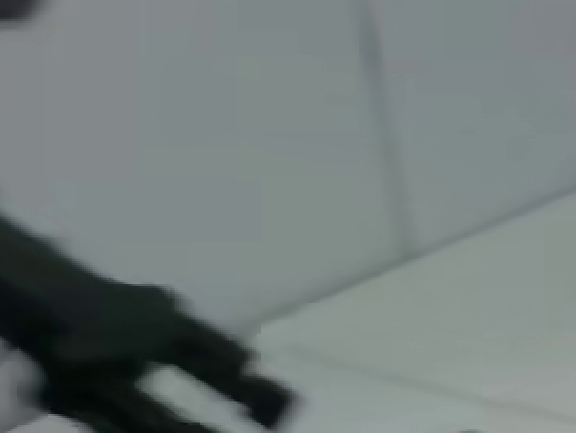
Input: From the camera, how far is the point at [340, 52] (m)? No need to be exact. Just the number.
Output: 0.98
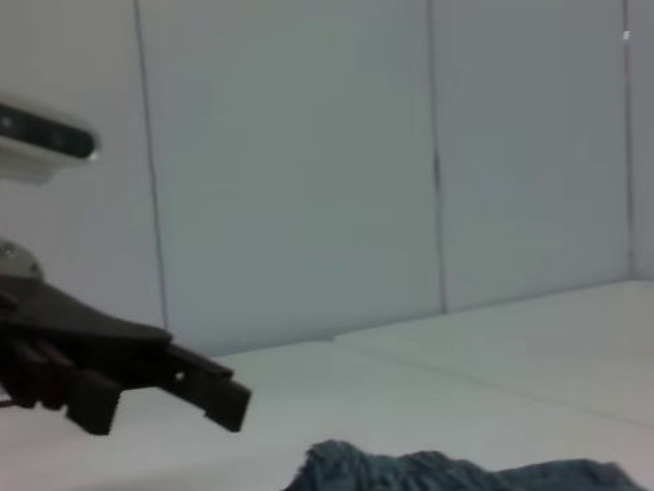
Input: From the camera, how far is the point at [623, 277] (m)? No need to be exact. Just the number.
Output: 1.22
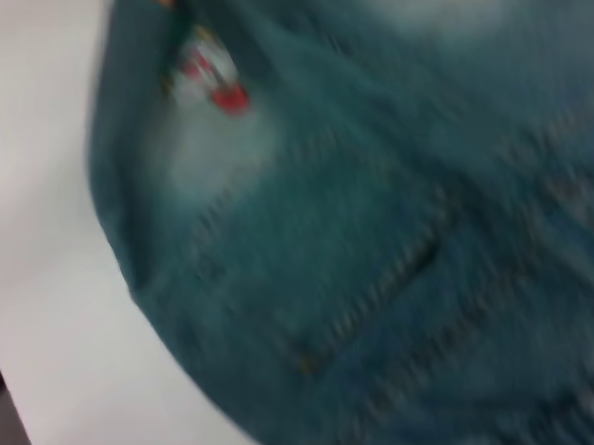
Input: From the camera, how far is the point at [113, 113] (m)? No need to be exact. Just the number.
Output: 0.43
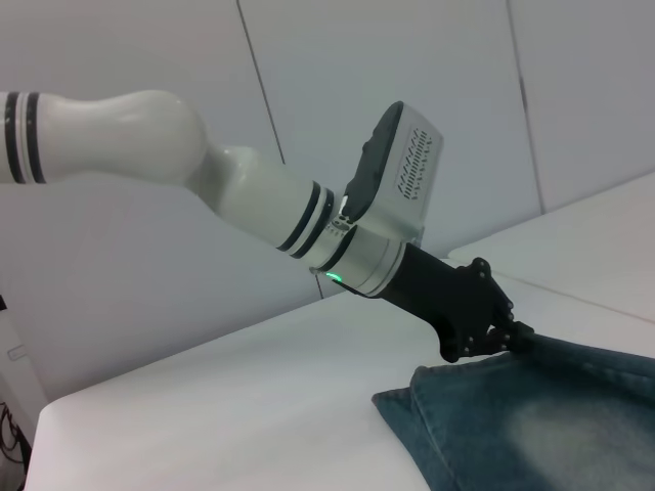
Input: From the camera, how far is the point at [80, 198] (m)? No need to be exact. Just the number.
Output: 0.75
